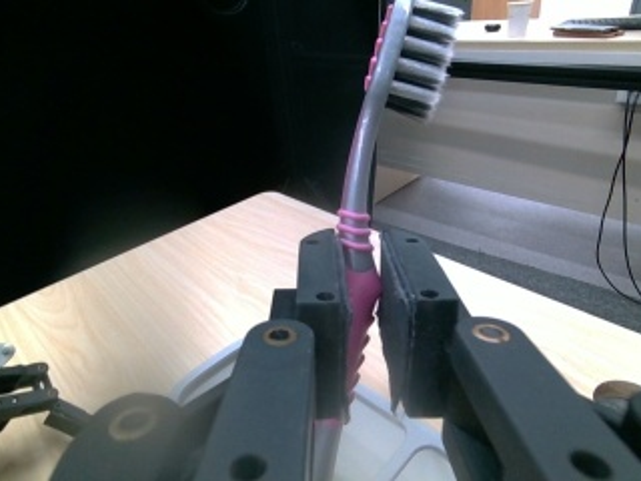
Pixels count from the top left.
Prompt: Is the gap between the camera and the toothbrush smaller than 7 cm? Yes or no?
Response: No

